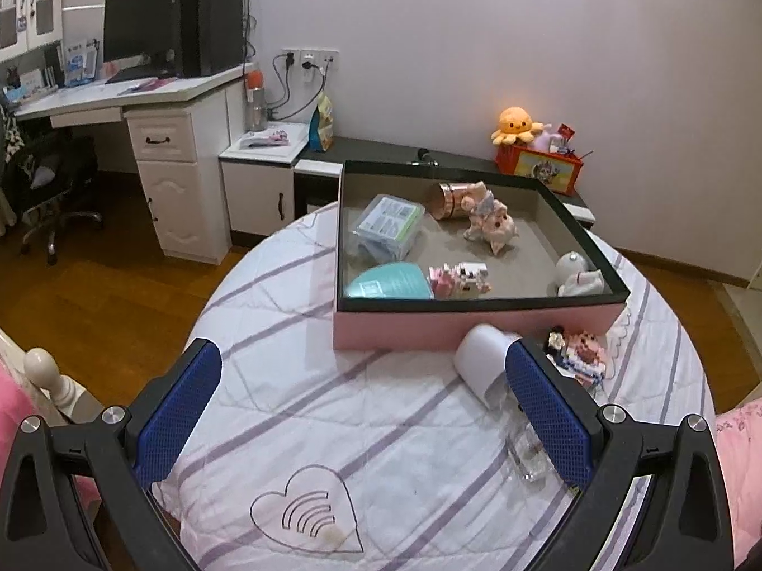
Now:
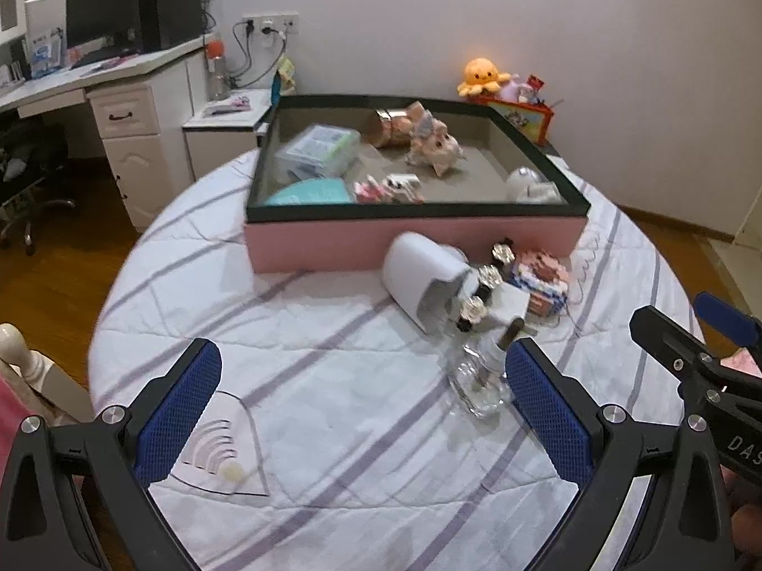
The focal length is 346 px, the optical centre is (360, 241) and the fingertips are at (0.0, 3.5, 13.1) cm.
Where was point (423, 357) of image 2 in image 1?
[487, 432]
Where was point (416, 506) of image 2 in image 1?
[481, 552]
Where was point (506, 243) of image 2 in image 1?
[559, 331]
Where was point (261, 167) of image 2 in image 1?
[340, 246]
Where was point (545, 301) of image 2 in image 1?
[586, 381]
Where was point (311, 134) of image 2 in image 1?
[380, 207]
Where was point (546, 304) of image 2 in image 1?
[587, 383]
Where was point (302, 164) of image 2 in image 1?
[373, 240]
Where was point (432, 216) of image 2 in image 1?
[500, 309]
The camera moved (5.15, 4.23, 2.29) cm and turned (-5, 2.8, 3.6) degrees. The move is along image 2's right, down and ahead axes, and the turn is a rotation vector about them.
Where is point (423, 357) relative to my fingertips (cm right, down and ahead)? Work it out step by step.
In image 1: (487, 432)
Lens distortion: too large to triangulate
Estimated depth ≈ 20.5 cm
Right of the camera ≈ 4.0 cm
Down from the camera ≈ 7.3 cm
From the fingertips = (right, down, depth) − fingertips = (4.0, 7.3, 20.5) − (0.0, 3.5, 13.1) = (4.0, 3.8, 7.4) cm
Between the fingers? no
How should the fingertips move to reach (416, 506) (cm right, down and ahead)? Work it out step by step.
In image 1: (481, 552)
Lens distortion: too large to triangulate
Estimated depth ≈ 13.4 cm
Right of the camera ≈ 2.8 cm
Down from the camera ≈ 13.3 cm
From the fingertips = (right, down, depth) − fingertips = (2.8, 13.3, 13.4) − (0.0, 3.5, 13.1) = (2.8, 9.8, 0.3) cm
Between the fingers? no
